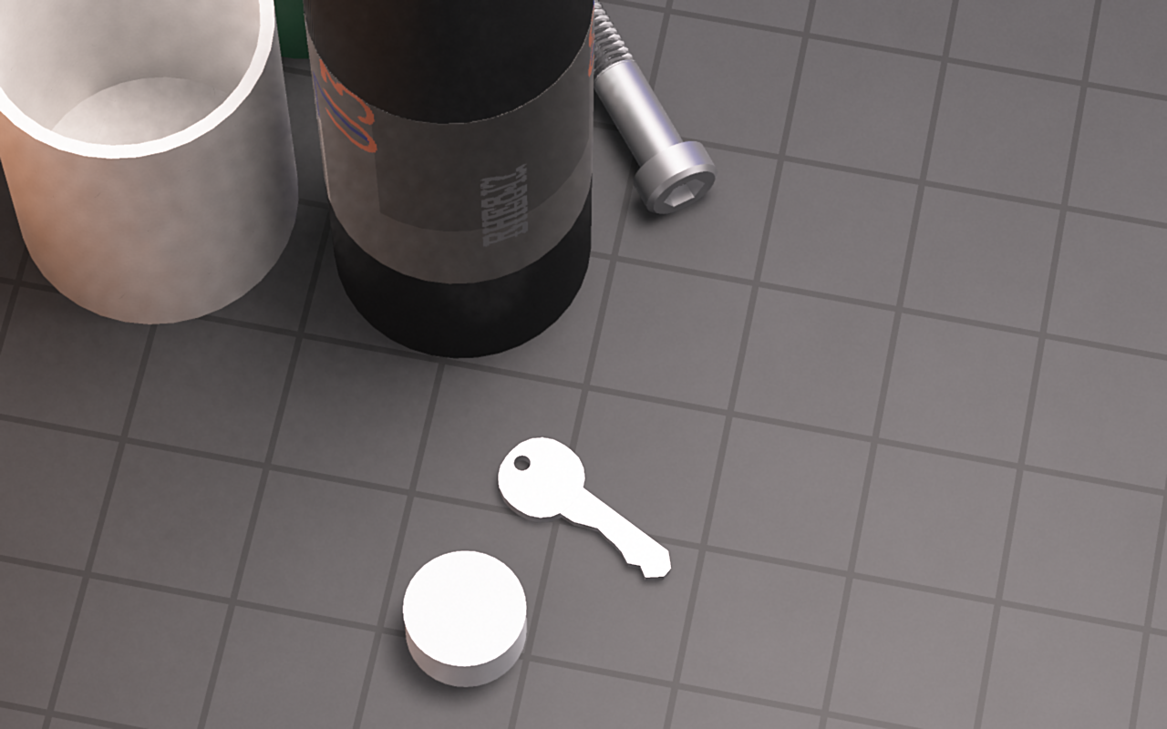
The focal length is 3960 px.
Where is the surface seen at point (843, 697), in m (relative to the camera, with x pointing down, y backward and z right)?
(0.074, -0.877, 0.058)

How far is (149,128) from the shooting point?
93.1 centimetres

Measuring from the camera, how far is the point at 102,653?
88.1 cm

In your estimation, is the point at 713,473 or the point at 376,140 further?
the point at 713,473

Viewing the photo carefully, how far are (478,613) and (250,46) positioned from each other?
140 millimetres

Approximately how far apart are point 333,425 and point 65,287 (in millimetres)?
70

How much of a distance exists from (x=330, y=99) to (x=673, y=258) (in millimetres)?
126

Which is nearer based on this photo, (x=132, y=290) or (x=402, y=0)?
(x=402, y=0)

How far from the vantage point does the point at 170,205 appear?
0.862 meters

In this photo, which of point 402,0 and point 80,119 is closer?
point 402,0

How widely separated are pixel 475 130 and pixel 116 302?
13.2 centimetres

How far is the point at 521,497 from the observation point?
893mm

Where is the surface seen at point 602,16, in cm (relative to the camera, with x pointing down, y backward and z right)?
(-8.2, -93.3, 0.4)

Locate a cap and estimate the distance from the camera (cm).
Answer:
(465, 619), 87.0 cm

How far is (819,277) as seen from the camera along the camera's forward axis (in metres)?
0.920

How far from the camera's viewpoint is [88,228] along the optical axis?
2.861 ft

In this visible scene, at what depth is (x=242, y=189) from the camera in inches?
34.46

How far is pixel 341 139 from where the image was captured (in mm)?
836
